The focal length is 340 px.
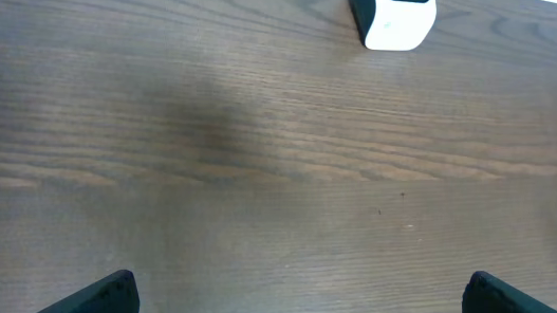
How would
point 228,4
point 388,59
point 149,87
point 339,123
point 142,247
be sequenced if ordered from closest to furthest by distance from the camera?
1. point 142,247
2. point 149,87
3. point 339,123
4. point 228,4
5. point 388,59

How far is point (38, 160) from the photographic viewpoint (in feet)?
1.002

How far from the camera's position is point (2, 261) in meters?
0.270

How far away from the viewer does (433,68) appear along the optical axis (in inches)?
18.50

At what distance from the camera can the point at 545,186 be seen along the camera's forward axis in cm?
43.2

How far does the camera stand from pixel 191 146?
34.3 centimetres

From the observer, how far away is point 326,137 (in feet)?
1.254

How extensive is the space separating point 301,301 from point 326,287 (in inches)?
1.07

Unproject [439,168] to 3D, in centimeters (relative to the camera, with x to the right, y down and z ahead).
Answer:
(19.4, 1.5, 40.2)

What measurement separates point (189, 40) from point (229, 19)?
0.059m

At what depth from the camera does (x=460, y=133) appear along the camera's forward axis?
43.2 cm

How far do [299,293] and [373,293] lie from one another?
0.075 meters

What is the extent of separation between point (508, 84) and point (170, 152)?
1.603 ft

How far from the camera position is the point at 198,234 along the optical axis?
12.21 inches

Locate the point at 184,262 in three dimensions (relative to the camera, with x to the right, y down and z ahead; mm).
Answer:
(-81, 92, 298)

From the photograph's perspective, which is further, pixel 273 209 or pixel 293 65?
pixel 293 65

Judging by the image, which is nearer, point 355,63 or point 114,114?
point 114,114

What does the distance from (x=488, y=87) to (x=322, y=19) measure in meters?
0.261

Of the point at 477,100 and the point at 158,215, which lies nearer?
the point at 158,215

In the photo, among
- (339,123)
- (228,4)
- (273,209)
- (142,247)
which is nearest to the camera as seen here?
(142,247)

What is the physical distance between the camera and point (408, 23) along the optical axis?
0.417 metres

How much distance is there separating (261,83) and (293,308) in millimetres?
238

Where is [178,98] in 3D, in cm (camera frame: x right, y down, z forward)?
(-10.2, -5.8, 36.0)
